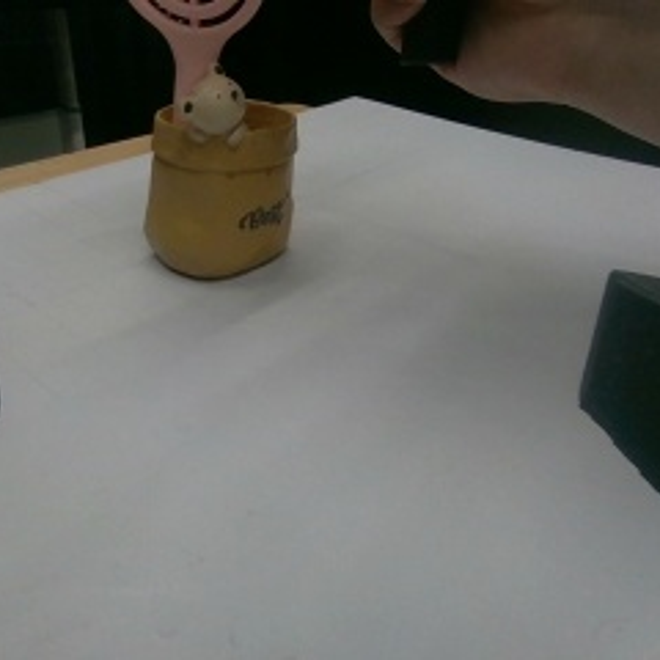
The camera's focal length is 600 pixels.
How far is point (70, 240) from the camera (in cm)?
36.1
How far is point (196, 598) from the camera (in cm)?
17.0
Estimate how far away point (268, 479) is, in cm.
20.9
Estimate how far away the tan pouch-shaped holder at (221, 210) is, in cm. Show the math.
Real size ≈ 7.3 cm
Edges: (153, 186), (291, 192)
Size in pixels = √((291 - 153)² + (192 - 186)²) = 138 px
Depth = focal length × real size / size in pixels = 600 × 7.3 / 138 = 31.7 cm
